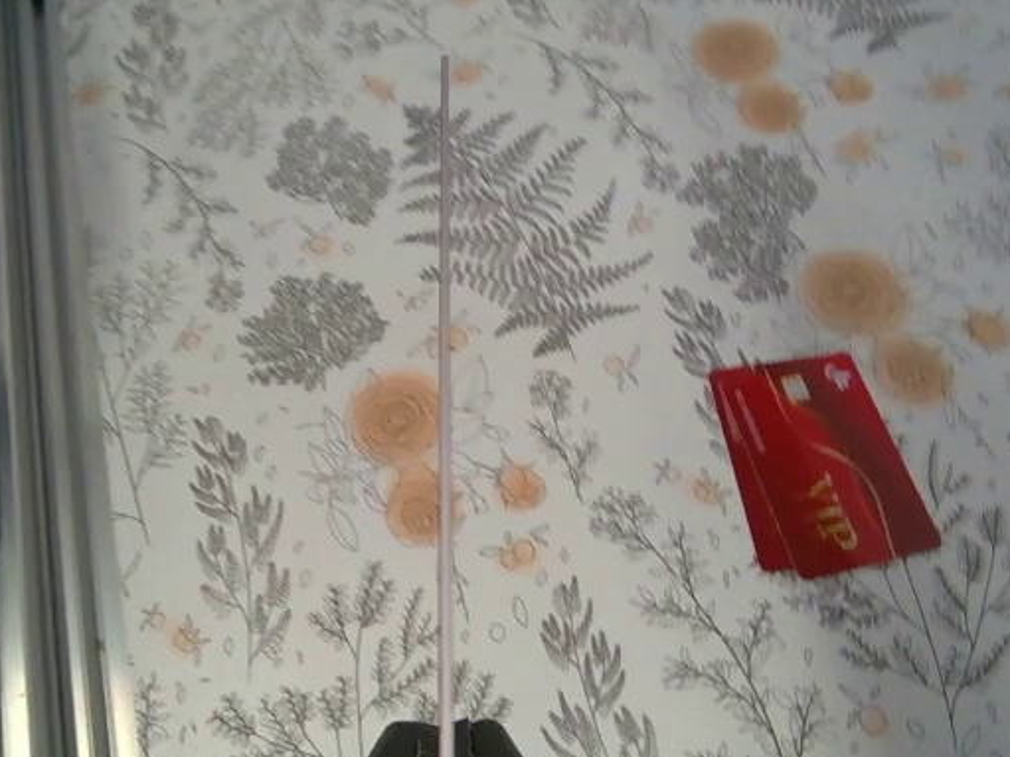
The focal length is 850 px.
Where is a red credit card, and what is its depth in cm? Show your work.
Location: (833, 504)
Edges: (796, 361), (854, 567)
Span in pixels = sqrt((854 - 796)^2 + (567 - 361)^2) = 214 px
Actual span: about 8.4 cm
Depth = focal length * actual span / span in pixels = 850 * 8.4 / 214 = 33.4 cm
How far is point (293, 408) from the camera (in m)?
0.351
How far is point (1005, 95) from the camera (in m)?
0.386
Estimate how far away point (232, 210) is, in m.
0.398
